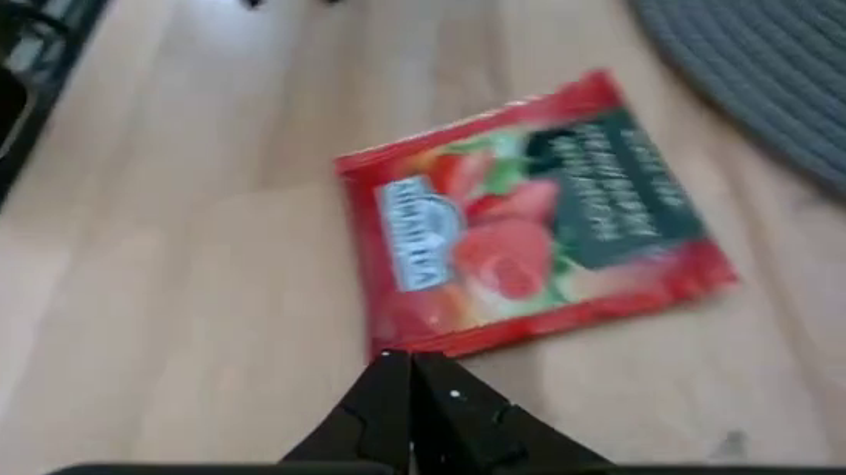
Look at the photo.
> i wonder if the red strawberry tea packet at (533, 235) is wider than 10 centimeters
No
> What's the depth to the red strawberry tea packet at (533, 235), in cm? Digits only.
11.7
